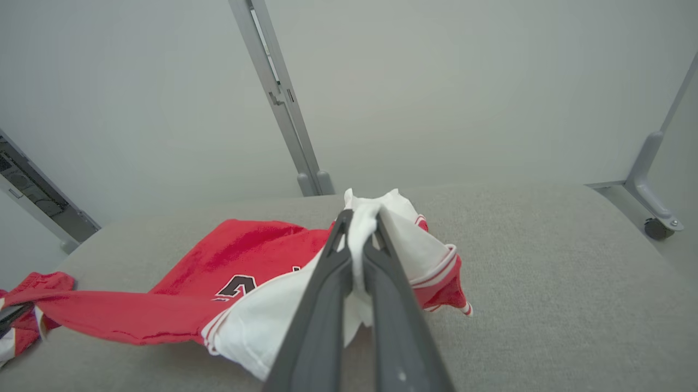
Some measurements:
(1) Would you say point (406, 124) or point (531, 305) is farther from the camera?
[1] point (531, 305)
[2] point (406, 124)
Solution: [2]
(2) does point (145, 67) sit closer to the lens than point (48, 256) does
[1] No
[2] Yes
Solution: [2]
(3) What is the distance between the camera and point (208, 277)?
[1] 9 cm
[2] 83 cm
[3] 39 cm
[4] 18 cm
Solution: [3]
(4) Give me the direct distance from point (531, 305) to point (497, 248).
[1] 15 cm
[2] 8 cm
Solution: [2]
